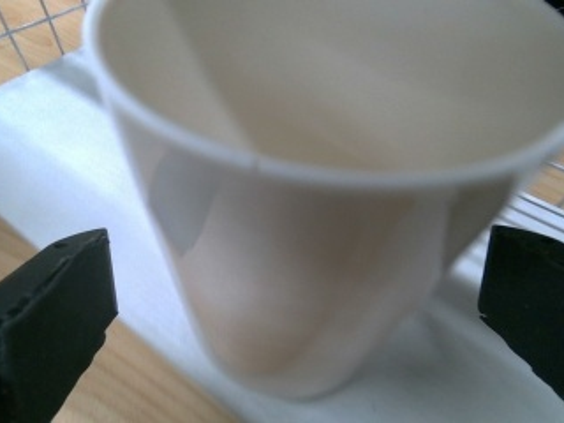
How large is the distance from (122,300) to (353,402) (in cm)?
8.8

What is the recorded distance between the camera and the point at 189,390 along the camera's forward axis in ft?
0.438

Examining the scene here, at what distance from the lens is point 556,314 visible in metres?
0.071

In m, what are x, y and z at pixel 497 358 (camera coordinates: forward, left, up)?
(0.137, -0.075, -0.051)

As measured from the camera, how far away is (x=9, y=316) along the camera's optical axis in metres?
0.053

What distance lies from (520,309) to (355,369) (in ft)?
0.200

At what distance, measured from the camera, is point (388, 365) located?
0.133 meters

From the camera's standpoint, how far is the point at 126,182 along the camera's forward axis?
0.174m

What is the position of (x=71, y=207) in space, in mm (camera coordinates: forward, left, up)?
(163, 92, 2)

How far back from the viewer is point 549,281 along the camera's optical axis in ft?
0.235

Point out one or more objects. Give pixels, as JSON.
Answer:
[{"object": "white paper cup", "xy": [314, 177]}]

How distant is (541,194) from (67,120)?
25.1 cm

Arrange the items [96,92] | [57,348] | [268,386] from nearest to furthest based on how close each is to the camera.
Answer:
1. [57,348]
2. [268,386]
3. [96,92]

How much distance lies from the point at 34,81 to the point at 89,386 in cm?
18.2

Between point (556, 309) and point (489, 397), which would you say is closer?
point (556, 309)

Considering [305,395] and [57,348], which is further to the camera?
[305,395]

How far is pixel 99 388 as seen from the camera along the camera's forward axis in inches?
5.16

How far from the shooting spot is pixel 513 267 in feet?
0.259
